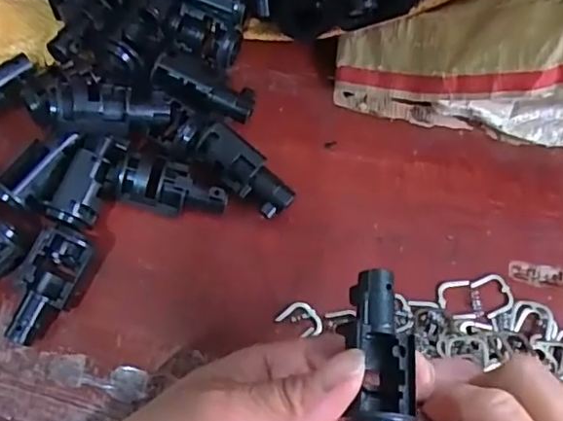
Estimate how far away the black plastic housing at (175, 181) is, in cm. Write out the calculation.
Edge pixels: (116, 170), (226, 207)
Physical span ≈ 5.4 cm
Span in pixels = √((226 − 116)² + (207 − 170)²) = 116 px
Focal length ≈ 580 px
Depth = focal length × physical span / span in pixels = 580 × 5.4 / 116 = 27.0 cm
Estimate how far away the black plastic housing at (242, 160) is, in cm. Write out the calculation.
Edge pixels: (182, 122), (291, 204)
Physical span ≈ 6.5 cm
Span in pixels = √((291 − 182)² + (204 − 122)²) = 136 px
Depth = focal length × physical span / span in pixels = 580 × 6.5 / 136 = 27.7 cm
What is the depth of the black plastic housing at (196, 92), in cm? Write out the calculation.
Edge pixels: (155, 63), (252, 109)
Physical span ≈ 5.3 cm
Span in pixels = √((252 − 155)² + (109 − 63)²) = 107 px
Depth = focal length × physical span / span in pixels = 580 × 5.3 / 107 = 28.7 cm
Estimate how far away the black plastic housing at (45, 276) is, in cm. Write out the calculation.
Edge pixels: (70, 226), (14, 343)
Physical span ≈ 5.8 cm
Span in pixels = √((70 − 14)² + (343 − 226)²) = 130 px
Depth = focal length × physical span / span in pixels = 580 × 5.8 / 130 = 25.9 cm
